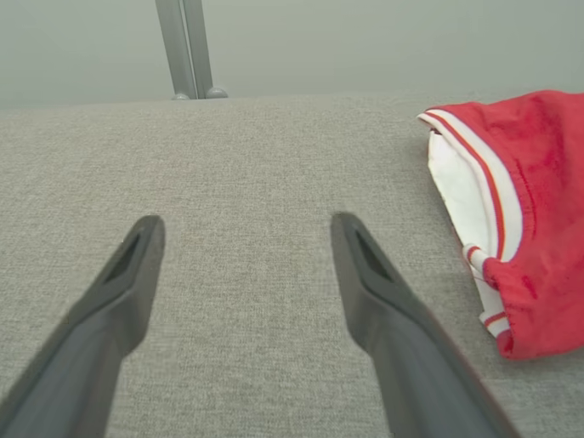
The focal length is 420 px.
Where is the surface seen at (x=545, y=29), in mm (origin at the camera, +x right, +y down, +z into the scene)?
(398, -300, 689)

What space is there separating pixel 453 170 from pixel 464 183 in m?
0.01

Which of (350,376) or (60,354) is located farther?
(350,376)

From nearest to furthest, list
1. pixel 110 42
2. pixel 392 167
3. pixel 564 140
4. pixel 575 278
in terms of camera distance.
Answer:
1. pixel 575 278
2. pixel 564 140
3. pixel 392 167
4. pixel 110 42

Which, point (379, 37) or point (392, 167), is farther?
point (379, 37)

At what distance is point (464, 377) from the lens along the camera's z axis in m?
0.07

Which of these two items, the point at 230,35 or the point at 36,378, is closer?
the point at 36,378

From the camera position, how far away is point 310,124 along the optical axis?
1.196 ft

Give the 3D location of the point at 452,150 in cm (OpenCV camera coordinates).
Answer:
(9.2, -4.1, 25.5)

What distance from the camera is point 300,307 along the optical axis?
0.710 feet

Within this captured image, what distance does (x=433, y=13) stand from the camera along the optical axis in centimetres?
67.2

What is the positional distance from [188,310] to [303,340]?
0.196 ft

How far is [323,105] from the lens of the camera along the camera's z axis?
404 mm

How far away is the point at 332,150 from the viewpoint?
327mm

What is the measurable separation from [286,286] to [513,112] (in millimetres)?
173

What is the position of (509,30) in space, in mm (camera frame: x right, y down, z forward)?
(344, -301, 690)

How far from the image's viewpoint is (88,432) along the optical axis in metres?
0.06

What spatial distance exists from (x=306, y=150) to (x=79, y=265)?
18.5 centimetres

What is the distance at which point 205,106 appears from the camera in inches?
15.92

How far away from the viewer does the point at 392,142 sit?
336 mm

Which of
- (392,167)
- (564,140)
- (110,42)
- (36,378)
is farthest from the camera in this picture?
(110,42)

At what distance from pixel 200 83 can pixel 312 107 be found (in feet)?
1.38

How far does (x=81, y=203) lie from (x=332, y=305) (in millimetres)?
185
